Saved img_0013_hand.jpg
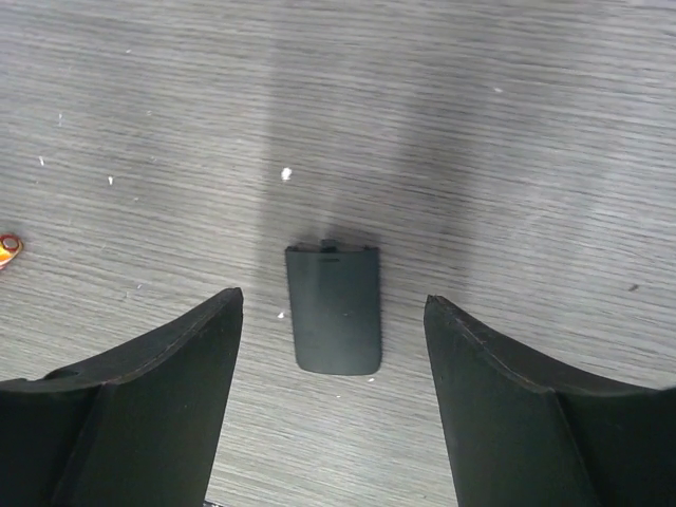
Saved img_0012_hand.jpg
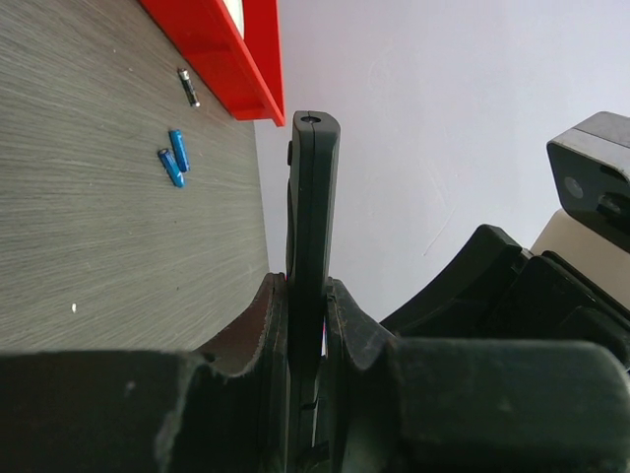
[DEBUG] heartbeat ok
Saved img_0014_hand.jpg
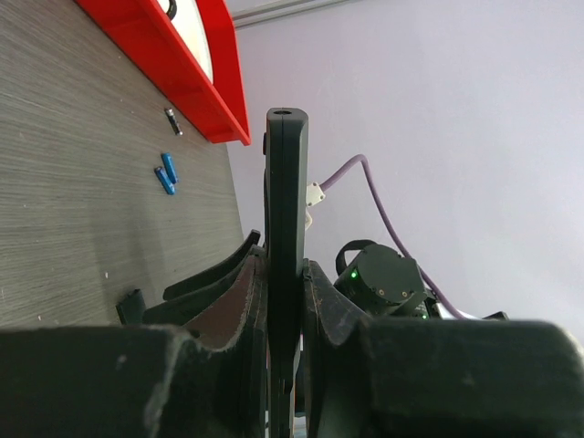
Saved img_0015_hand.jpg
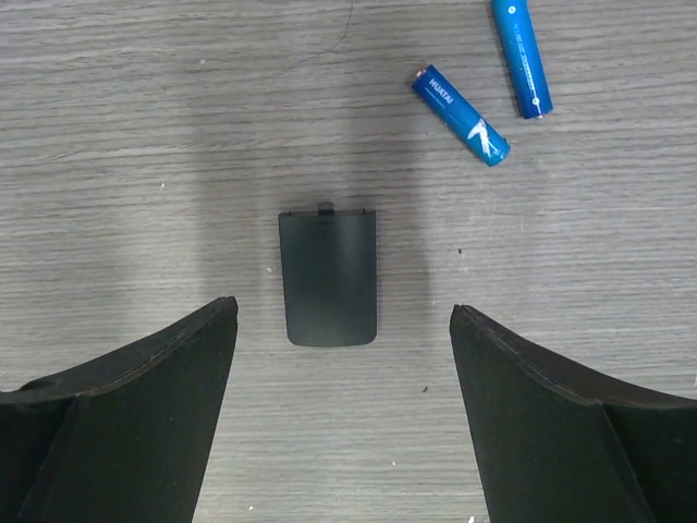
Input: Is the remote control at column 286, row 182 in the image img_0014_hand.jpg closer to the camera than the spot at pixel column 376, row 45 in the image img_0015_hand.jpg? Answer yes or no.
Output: yes
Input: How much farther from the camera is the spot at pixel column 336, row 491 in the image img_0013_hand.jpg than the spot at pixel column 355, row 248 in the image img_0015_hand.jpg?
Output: 4.0 centimetres
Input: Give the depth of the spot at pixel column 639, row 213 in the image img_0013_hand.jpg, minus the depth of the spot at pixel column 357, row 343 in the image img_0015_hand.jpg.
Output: -4.0 centimetres
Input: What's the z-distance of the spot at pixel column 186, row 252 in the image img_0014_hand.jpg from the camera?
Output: approximately 49.9 centimetres
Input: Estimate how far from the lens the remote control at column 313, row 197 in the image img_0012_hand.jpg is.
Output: approximately 10.6 centimetres
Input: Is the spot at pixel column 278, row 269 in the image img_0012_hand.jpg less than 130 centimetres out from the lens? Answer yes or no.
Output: yes
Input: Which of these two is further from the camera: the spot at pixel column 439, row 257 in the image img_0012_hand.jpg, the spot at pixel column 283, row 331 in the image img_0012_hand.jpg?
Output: the spot at pixel column 439, row 257 in the image img_0012_hand.jpg
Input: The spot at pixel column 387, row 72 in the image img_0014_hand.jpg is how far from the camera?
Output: approximately 83.9 centimetres
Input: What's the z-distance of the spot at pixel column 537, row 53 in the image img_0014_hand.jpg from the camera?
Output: approximately 80.7 centimetres
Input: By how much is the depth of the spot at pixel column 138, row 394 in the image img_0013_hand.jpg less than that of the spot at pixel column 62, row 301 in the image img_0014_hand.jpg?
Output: 18.8 centimetres
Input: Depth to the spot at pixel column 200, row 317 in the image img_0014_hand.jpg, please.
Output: approximately 8.4 centimetres
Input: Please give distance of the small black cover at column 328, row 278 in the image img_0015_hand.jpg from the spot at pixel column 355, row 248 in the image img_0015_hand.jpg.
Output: approximately 1.6 centimetres
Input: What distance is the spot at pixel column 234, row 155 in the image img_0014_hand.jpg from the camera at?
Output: approximately 85.8 centimetres
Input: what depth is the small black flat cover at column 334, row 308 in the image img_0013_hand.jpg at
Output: approximately 17.1 centimetres
